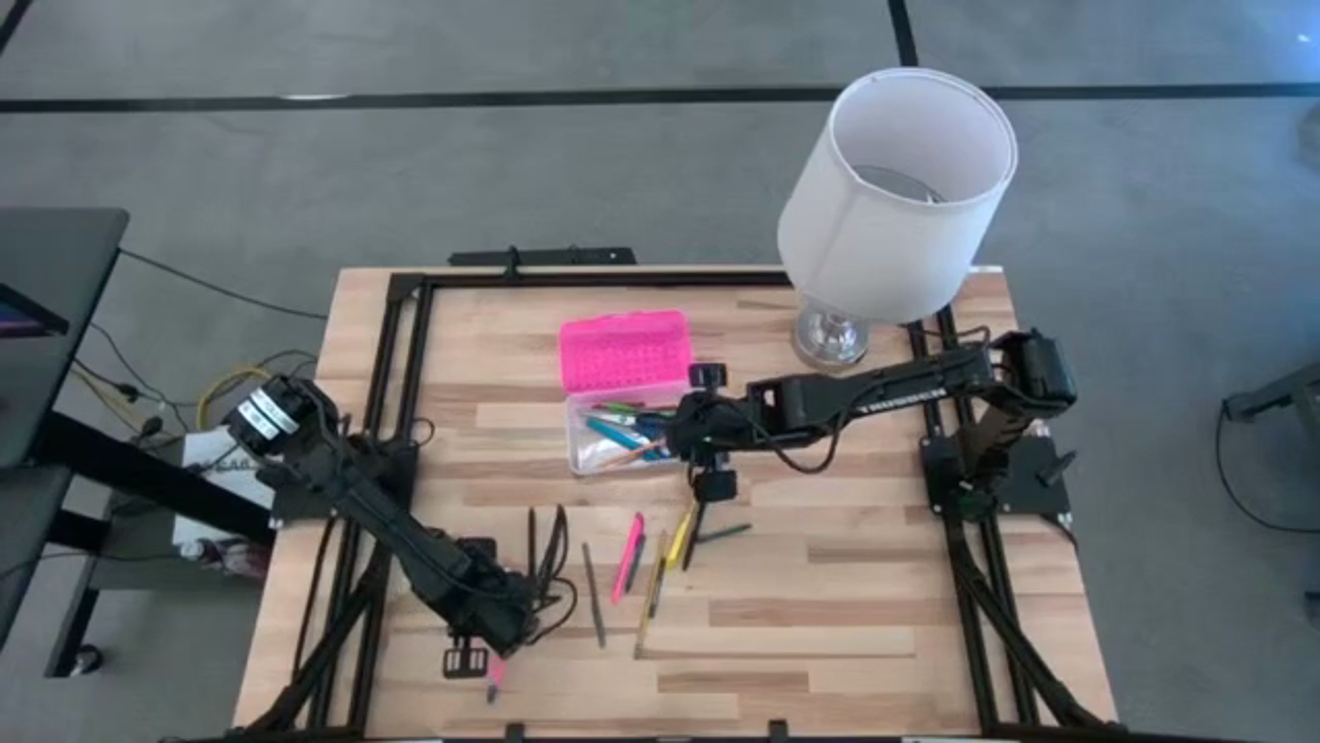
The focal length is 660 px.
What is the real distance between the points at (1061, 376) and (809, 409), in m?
0.254
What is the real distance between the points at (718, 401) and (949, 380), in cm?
24.0
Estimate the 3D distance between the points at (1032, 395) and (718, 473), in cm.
38.1
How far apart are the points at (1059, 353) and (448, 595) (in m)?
0.702
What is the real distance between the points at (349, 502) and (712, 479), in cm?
43.5
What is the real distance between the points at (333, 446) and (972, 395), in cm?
64.7
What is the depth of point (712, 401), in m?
0.738
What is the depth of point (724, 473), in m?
0.880
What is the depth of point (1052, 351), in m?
0.681
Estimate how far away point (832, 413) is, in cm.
71.5
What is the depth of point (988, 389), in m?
0.660
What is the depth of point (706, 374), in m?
0.879
